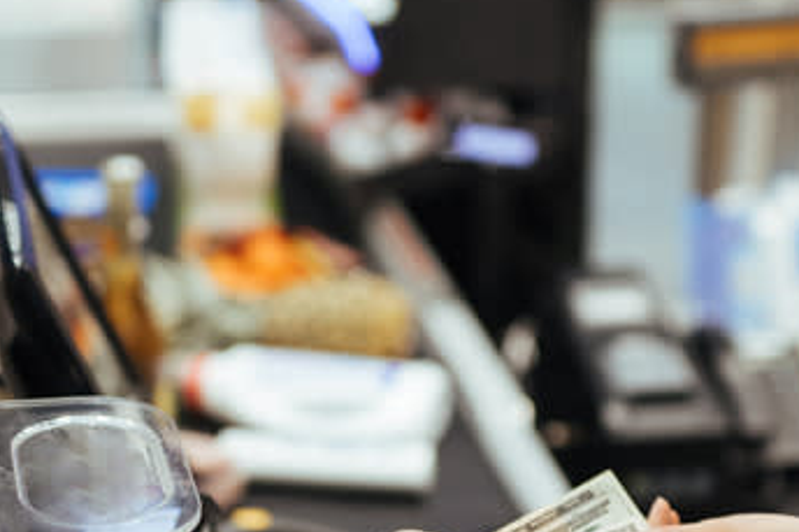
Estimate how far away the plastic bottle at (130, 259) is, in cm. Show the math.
Edges: (118, 155), (144, 390)
Real size ≈ 38.4 cm
Apparent size = √((144 − 118)² + (390 − 155)²) = 236 px
Focal length ≈ 1640 px
Distance = focal length × real size / apparent size = 1640 × 38.4 / 236 = 266.8 cm
